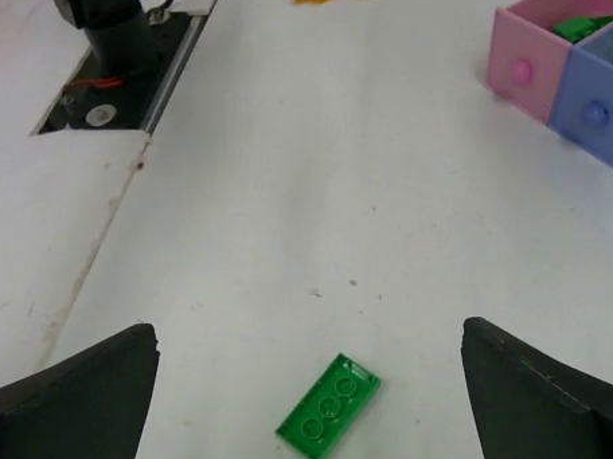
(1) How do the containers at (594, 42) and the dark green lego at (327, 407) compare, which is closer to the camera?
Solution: The dark green lego.
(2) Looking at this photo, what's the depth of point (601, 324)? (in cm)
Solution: 33.1 centimeters.
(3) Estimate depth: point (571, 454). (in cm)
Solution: 8.0 centimeters.
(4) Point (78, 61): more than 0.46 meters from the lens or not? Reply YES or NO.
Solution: YES.
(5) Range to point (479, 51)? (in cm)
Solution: 52.5 centimeters.
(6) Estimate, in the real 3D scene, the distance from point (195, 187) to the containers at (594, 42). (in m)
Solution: 0.336 meters.
